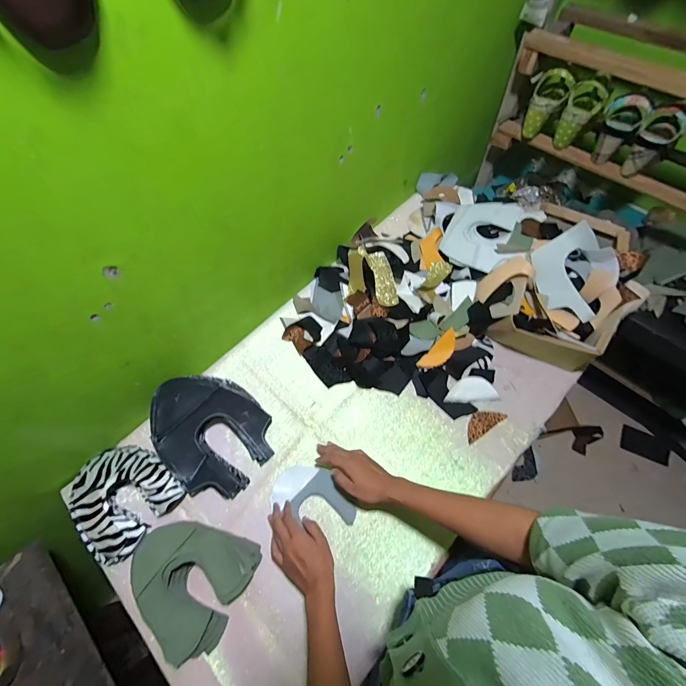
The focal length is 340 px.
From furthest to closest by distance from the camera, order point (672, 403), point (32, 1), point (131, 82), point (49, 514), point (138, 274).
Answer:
point (672, 403) → point (49, 514) → point (138, 274) → point (131, 82) → point (32, 1)

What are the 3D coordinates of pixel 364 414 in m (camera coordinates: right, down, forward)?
(0.046, 0.151, 0.707)

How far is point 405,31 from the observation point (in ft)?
1.949

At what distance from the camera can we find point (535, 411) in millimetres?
692

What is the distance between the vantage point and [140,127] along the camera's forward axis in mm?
406

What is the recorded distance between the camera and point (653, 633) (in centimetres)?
17.9

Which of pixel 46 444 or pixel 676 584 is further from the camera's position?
pixel 46 444

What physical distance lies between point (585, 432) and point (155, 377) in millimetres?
1557

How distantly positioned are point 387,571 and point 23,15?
0.803m

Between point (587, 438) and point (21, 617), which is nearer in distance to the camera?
point (21, 617)

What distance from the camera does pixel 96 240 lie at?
43.2cm

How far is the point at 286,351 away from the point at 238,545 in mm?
388

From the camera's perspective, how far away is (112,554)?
1.864 feet

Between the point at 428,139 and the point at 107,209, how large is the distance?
748mm

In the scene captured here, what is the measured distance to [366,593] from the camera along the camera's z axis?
0.573m

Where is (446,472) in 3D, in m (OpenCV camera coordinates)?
(0.200, 0.251, 0.650)

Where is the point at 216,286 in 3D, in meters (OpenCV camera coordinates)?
(-0.245, -0.110, 0.652)

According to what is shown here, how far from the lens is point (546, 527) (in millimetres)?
349

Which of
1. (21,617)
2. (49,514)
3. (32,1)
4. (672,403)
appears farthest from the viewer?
(672,403)

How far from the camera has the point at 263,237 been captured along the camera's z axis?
2.228 ft

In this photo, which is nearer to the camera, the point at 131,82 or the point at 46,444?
the point at 131,82

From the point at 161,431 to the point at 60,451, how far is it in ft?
0.675

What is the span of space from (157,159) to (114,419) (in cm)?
48.9
